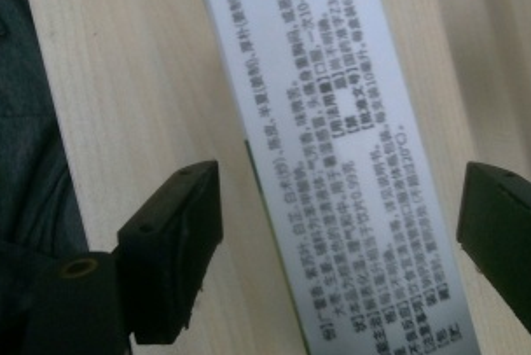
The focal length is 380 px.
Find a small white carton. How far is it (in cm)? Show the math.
Location: (329, 151)
Edges: (257, 182), (420, 135)
Size in the image = sqrt((420 - 257)**2 + (182 - 135)**2) = 170 px
Actual size ~ 2.6 cm
Distance = focal length * actual size / size in the image = 380 * 2.6 / 170 = 5.8 cm
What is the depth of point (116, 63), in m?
0.148
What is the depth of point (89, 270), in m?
0.062
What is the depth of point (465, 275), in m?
0.165
